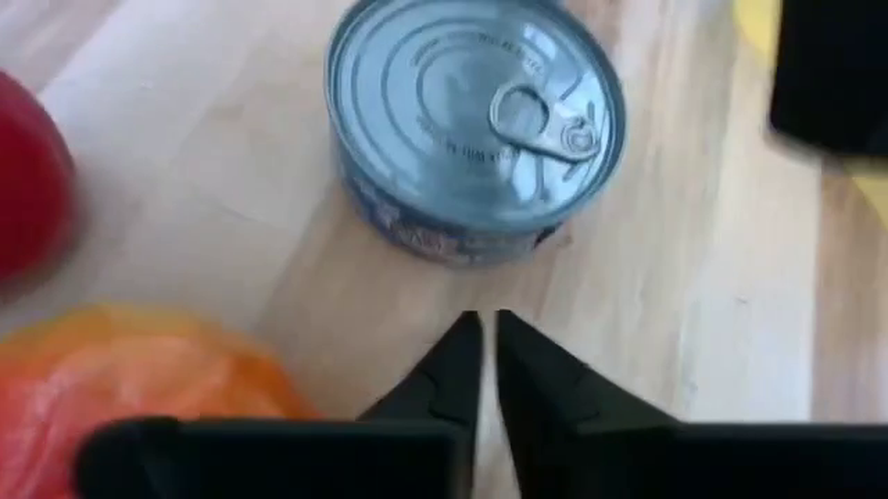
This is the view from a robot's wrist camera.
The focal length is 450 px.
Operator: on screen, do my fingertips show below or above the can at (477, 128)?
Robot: Below.
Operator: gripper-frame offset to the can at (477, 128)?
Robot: Left by 0.3 centimeters; up by 4.6 centimeters; forward by 1.5 centimeters.
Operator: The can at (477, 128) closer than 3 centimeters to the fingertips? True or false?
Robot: False.
